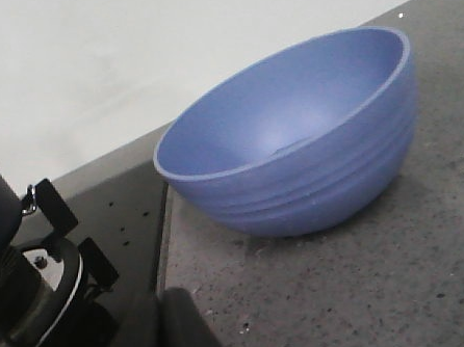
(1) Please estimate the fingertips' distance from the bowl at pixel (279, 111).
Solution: 25.2 cm.
